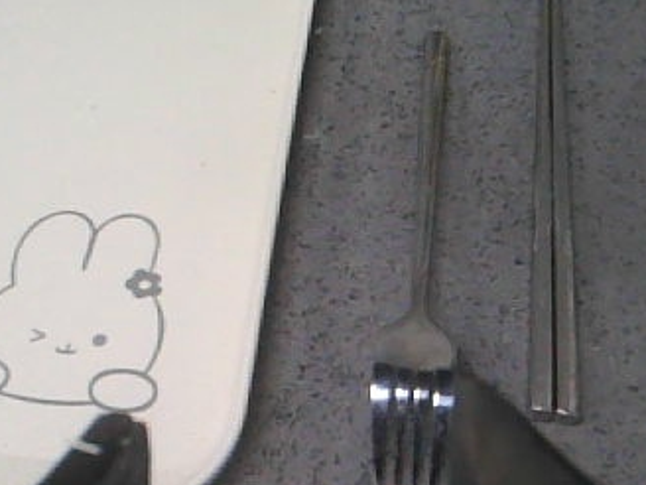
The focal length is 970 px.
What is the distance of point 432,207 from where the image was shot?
12.85 inches

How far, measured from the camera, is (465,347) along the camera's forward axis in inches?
11.77

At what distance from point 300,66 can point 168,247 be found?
87 mm

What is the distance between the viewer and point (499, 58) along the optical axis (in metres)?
0.37

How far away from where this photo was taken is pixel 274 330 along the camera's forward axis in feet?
1.00

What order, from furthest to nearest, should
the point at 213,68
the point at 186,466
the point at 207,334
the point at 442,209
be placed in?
the point at 213,68
the point at 442,209
the point at 207,334
the point at 186,466

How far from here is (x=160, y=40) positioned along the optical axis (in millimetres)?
376

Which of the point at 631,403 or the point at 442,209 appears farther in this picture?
the point at 442,209

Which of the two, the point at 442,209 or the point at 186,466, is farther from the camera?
the point at 442,209

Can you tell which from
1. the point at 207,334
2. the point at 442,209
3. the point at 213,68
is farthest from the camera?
the point at 213,68

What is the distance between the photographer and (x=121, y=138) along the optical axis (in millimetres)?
347

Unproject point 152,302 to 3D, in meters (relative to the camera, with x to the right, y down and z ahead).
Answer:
(-0.054, 0.019, 0.307)

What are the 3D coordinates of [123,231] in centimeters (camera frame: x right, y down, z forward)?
(-6.7, -0.4, 32.4)

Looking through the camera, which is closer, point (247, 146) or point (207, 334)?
point (207, 334)

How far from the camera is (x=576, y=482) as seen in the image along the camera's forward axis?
93mm

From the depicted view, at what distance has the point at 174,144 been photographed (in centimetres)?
34.5

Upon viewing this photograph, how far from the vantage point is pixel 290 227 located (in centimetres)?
32.6

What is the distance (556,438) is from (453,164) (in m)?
0.10

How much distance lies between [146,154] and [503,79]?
135 mm

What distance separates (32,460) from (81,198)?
9.4cm

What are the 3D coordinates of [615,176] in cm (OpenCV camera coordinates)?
(10.0, -2.3, 33.6)

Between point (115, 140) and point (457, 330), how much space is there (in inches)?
5.51
